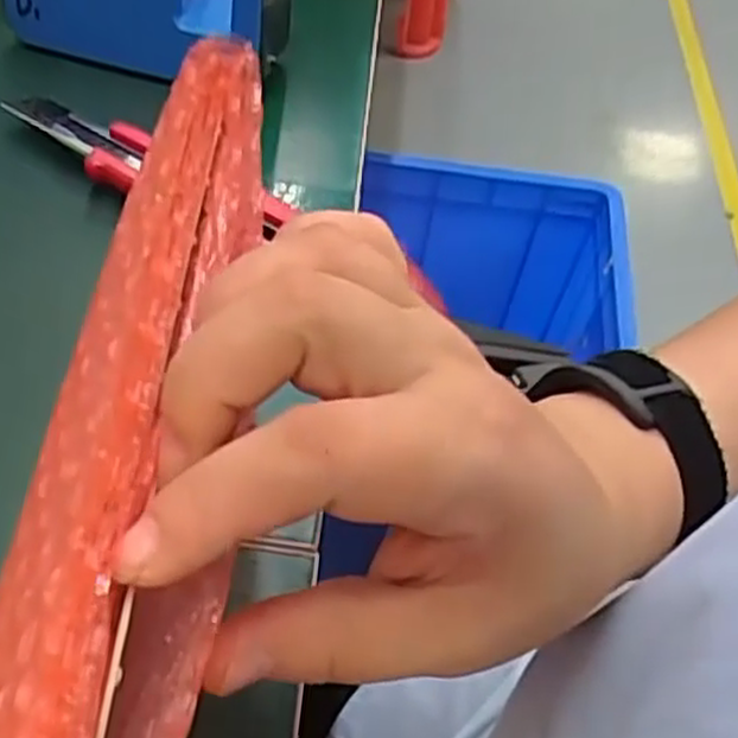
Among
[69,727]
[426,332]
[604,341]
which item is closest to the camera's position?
[69,727]

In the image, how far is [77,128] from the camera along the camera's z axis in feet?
1.261

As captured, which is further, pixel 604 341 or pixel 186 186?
pixel 604 341

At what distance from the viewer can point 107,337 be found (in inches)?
7.16

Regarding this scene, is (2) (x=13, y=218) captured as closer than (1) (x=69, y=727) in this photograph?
No

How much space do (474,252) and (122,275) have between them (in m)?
0.936

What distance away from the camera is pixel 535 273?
1.117m

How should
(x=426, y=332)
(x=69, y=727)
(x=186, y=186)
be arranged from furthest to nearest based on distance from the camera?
1. (x=186, y=186)
2. (x=426, y=332)
3. (x=69, y=727)

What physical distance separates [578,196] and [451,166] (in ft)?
0.515

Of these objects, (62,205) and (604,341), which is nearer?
(62,205)

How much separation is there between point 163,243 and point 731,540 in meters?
0.144

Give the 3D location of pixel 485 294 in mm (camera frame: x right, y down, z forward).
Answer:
(141, -88, 1130)

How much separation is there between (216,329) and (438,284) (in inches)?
38.12

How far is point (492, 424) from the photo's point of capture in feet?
0.581

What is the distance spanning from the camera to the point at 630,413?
24.9 cm

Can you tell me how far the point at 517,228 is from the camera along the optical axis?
1.094m

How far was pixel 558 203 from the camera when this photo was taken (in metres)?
1.080

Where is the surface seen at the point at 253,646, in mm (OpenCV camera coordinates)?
(-23, 55, 169)

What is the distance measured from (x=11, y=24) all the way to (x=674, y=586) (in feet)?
1.288

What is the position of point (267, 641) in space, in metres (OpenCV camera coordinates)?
(-0.020, 0.054, 0.170)

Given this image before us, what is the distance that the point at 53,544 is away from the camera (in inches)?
5.93

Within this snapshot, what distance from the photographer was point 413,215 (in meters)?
1.073

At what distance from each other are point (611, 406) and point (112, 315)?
0.449ft
